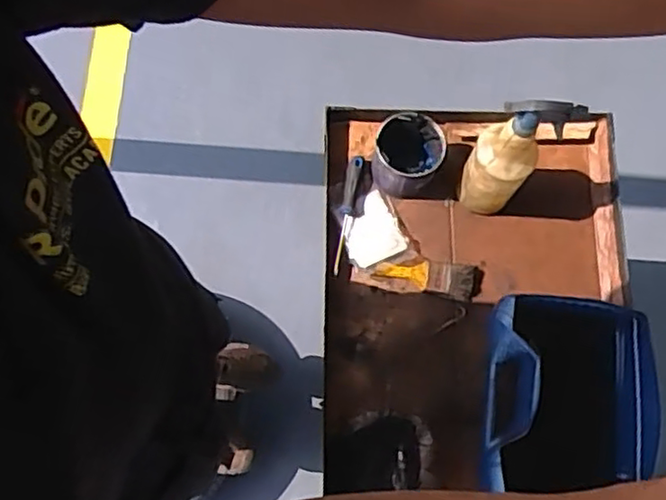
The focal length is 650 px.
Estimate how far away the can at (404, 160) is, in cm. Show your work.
Edge pixels: (408, 111), (407, 197)
Actual size across the view ≈ 13.0 cm
Size in the image = √((408 - 407)² + (197 - 111)²) = 86 px
Distance = focal length · actual size / size in the image = 650 · 13.0 / 86 = 98.3 cm
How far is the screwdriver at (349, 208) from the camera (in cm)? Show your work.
Edge pixels: (357, 156), (334, 275)
Actual size across the view ≈ 18.6 cm
Size in the image = √((357 - 334)² + (275 - 156)²) = 121 px
Distance = focal length · actual size / size in the image = 650 · 18.6 / 121 = 99.9 cm
